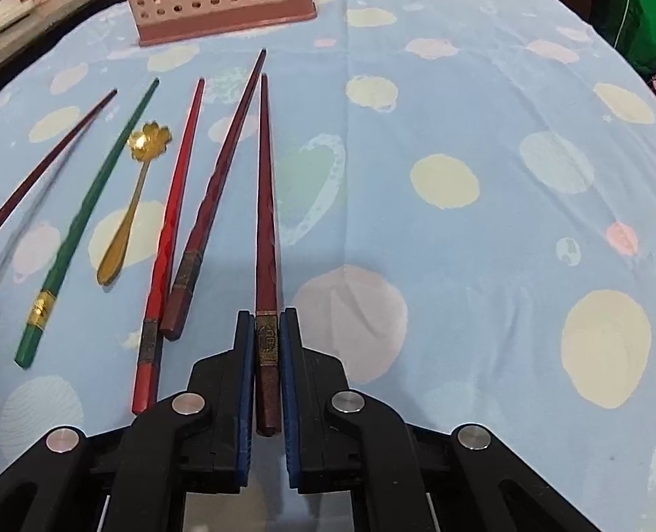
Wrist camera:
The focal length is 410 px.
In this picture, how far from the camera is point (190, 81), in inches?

10.7

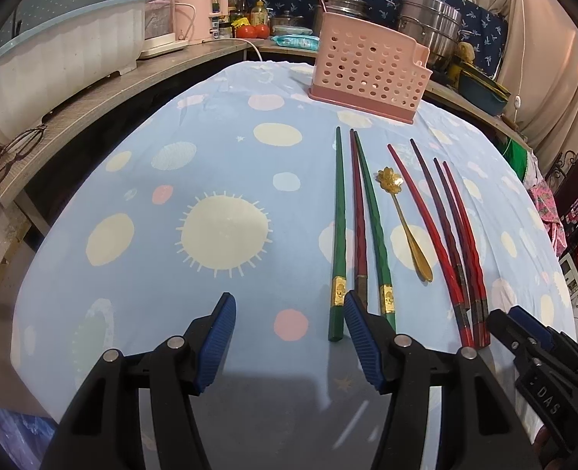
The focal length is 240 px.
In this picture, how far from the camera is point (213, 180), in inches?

7.4

